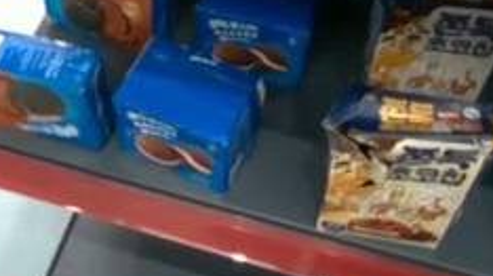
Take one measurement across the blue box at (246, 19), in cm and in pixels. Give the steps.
True size ≈ 10.9 cm
Opposite edges: (198, 7), (310, 35)
Size in the image = √((310 - 198)² + (35 - 7)²) = 115 px
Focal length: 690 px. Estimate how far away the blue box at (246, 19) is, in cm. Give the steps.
Distance = focal length × true size / size in the image = 690 × 10.9 / 115 = 65.4 cm
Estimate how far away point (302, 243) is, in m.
0.603
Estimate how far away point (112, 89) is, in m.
0.680
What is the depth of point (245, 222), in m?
0.613
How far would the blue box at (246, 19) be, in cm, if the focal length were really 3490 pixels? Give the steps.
Distance = focal length × true size / size in the image = 3490 × 10.9 / 115 = 330.8 cm
